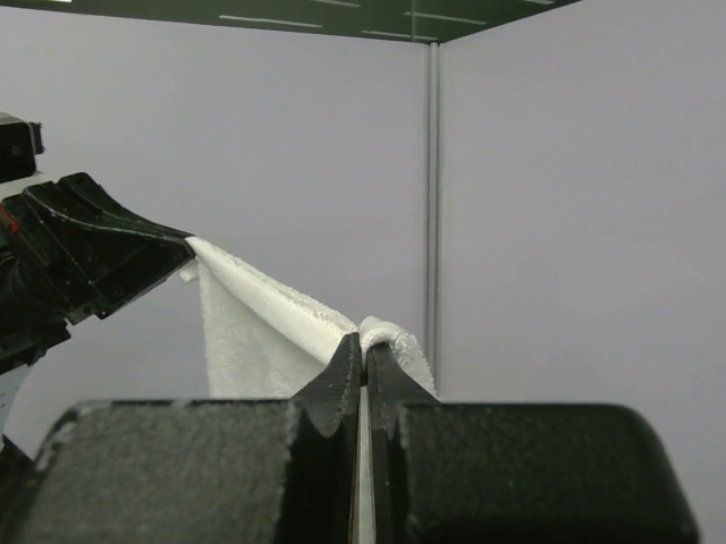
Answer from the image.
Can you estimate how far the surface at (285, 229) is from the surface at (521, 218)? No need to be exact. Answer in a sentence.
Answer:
The distance separating the surface at (521, 218) and the surface at (285, 229) is roughly 45 cm.
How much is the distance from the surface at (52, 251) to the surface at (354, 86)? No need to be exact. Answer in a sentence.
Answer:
The distance of the surface at (52, 251) from the surface at (354, 86) is about 70 cm.
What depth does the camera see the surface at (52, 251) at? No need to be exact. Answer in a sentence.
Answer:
The camera is separated from the surface at (52, 251) by 30 cm.
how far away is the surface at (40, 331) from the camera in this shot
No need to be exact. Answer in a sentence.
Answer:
The picture puts the surface at (40, 331) at a depth of 41 cm.
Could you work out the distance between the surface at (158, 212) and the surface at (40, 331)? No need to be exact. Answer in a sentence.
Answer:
The distance from the surface at (158, 212) to the surface at (40, 331) is 40 cm.
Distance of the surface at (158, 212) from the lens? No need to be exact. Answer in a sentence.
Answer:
From where the picture was taken, the surface at (158, 212) is about 77 cm away.
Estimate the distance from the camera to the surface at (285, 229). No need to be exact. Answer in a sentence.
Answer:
From the lens, the surface at (285, 229) is about 87 cm away.
